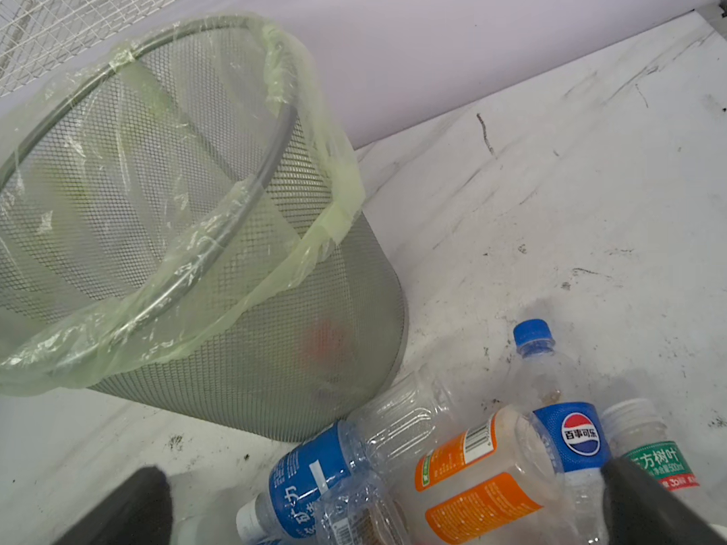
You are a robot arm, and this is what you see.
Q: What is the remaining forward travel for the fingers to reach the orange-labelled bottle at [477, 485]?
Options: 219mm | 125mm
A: 125mm
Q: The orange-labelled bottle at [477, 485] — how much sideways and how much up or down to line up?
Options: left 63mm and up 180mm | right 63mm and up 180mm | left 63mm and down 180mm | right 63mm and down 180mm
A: right 63mm and down 180mm
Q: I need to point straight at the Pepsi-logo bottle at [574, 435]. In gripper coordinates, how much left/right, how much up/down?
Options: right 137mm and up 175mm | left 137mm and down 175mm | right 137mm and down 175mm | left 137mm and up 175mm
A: right 137mm and down 175mm
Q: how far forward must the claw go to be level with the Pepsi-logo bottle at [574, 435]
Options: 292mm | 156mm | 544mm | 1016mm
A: 156mm
